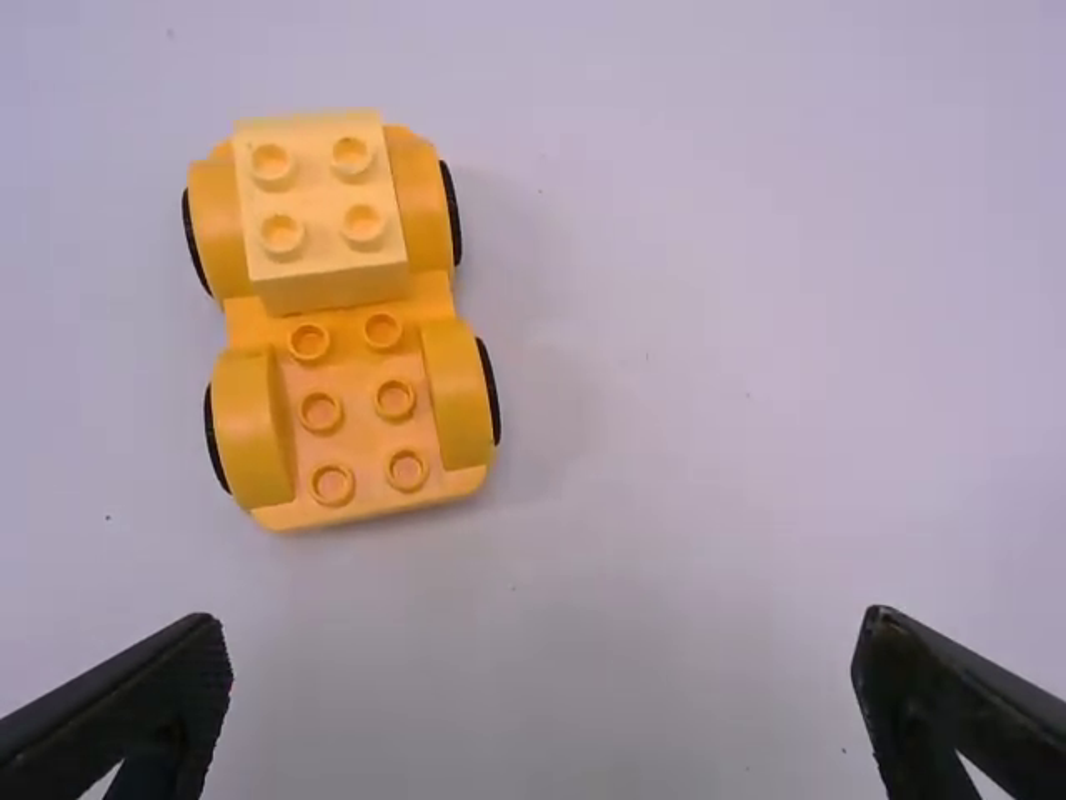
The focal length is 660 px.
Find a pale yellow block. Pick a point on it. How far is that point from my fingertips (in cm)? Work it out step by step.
Where the fingertips would meet: pixel (539, 647), depth: about 9.5 cm
Pale yellow block: pixel (320, 209), depth: about 13.7 cm
Forward = object depth - fingertip depth = 13.7 - 9.5 = 4.2 cm
Right of the fingertips: about -4.6 cm
Down from the fingertips: about -7.6 cm
Total distance = sqrt(forward^2 + right^2 + down^2) = sqrt(4.2^2 + (-4.6)^2 + (-7.6)^2) = 9.8 cm
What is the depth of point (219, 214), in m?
0.140
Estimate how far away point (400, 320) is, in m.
0.149
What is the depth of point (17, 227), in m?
0.165
